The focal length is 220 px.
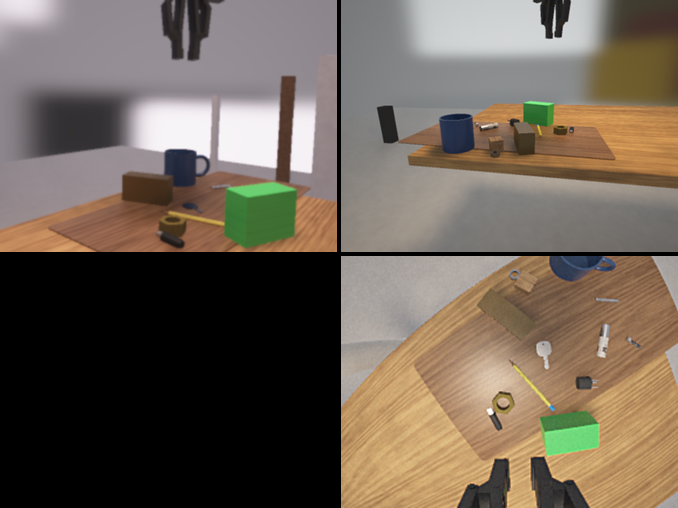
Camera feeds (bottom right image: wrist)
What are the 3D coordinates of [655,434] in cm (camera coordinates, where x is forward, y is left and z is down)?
(45.2, -36.1, 12.4)

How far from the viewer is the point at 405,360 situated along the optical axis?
16.73 inches

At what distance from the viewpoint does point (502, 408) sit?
0.43 meters

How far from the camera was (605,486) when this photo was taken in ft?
1.58

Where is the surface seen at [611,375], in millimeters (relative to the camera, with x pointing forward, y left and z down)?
(423, -212, -16)

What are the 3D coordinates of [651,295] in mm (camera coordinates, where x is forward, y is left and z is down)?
(386, -305, -197)

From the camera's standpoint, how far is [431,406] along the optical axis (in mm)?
444

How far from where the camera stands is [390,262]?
1111mm

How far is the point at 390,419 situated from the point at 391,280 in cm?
108.9

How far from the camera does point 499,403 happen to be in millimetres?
438

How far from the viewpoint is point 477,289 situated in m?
0.40

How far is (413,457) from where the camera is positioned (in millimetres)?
470

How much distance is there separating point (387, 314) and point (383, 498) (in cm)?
108.5

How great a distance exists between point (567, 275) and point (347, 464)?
0.72 meters

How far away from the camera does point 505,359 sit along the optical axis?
1.380 ft
